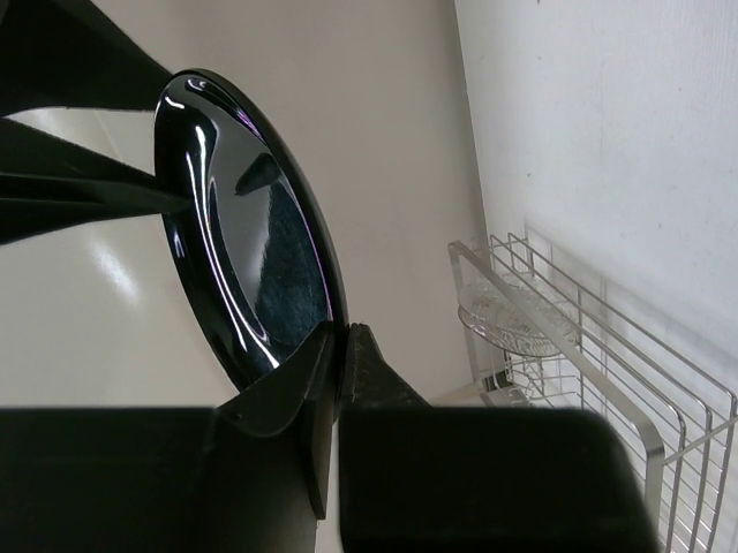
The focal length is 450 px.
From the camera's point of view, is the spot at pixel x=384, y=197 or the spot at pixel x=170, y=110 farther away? the spot at pixel x=384, y=197
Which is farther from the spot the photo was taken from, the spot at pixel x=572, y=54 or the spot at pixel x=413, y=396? the spot at pixel x=572, y=54
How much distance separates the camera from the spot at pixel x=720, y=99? 300 mm
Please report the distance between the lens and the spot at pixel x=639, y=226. 417 mm
